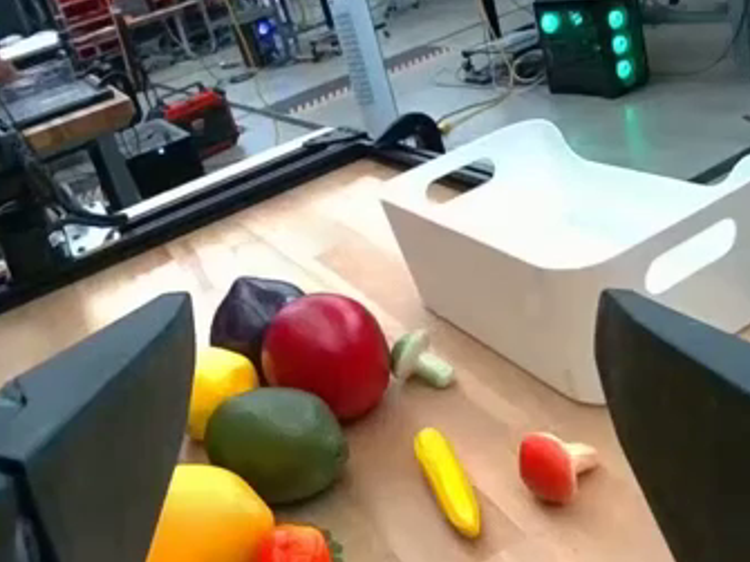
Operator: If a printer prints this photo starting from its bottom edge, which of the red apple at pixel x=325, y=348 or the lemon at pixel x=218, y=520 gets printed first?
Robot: the lemon
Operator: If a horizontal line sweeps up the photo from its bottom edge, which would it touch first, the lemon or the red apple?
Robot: the lemon
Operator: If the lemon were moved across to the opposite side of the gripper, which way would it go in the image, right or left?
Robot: right
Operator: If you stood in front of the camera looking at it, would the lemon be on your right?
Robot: yes
